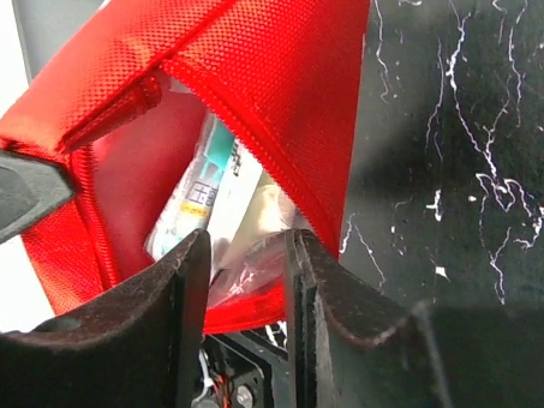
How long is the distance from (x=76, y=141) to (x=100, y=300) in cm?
4.0

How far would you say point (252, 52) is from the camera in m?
0.11

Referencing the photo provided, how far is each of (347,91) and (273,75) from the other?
0.04 metres

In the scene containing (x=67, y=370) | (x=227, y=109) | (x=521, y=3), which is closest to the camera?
(x=67, y=370)

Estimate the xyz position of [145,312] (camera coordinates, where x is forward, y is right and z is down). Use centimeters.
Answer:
(8.1, -2.1, 1.8)

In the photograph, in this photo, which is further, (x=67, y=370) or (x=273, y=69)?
(x=273, y=69)

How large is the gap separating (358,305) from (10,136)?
0.347 ft

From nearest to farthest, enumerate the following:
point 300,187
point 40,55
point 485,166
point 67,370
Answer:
1. point 67,370
2. point 300,187
3. point 485,166
4. point 40,55

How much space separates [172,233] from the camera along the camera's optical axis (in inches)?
7.46

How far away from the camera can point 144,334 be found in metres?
0.07

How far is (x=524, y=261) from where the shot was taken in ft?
0.69

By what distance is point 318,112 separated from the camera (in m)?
0.13

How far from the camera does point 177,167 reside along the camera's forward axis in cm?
18.8

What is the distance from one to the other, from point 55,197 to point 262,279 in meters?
0.08

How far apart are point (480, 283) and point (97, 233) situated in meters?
0.17

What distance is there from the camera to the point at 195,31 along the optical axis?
4.24 inches

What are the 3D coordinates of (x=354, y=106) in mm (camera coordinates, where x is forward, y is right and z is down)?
(150, 27, -31)

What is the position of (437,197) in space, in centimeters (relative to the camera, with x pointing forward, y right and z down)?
(23.7, 8.3, -0.3)

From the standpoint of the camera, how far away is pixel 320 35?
0.13 m

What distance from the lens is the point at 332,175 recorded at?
146mm

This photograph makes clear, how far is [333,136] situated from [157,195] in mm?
80

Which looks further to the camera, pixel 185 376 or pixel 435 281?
pixel 435 281

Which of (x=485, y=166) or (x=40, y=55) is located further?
(x=40, y=55)
